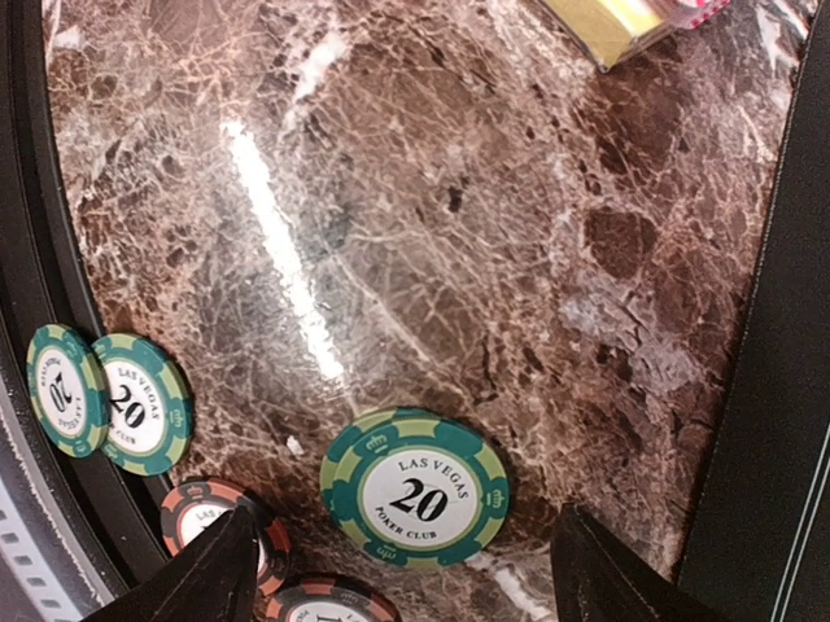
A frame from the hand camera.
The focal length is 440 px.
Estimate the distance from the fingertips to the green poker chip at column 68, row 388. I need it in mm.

My estimate: 99 millimeters.

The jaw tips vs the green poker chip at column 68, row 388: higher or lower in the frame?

In the frame, the jaw tips appear lower than the green poker chip at column 68, row 388.

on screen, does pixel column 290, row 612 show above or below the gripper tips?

Pixel column 290, row 612 appears below the gripper tips in the picture.

